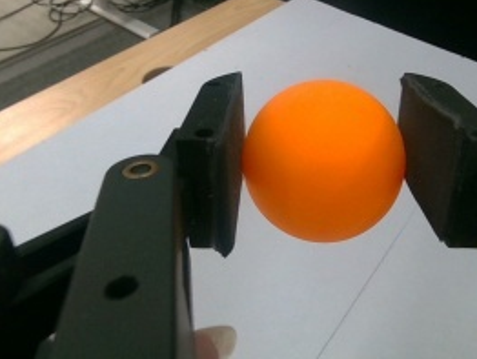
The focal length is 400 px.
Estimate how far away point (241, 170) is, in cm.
10.8
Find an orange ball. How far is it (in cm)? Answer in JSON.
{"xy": [324, 157], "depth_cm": 9.9}
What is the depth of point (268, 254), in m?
0.285
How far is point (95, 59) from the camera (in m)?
1.632
